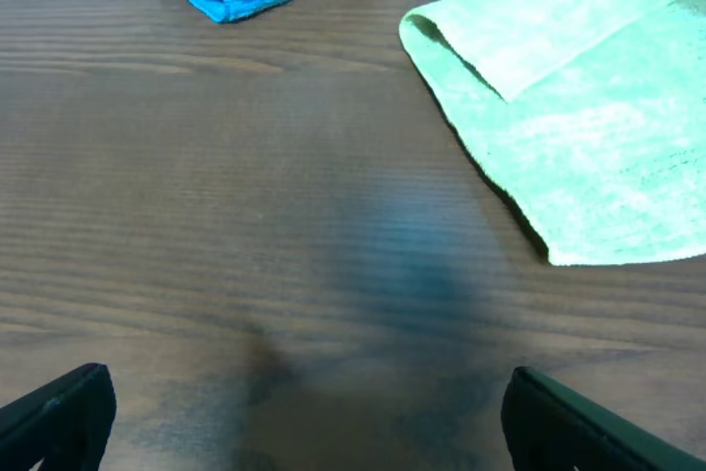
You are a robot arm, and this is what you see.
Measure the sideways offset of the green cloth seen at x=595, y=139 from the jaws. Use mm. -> That's 165 mm right.
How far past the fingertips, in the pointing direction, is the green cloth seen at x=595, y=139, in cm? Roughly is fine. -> 17 cm along the approach axis.
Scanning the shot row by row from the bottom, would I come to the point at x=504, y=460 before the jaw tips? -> Yes.
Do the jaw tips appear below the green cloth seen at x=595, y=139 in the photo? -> Yes.
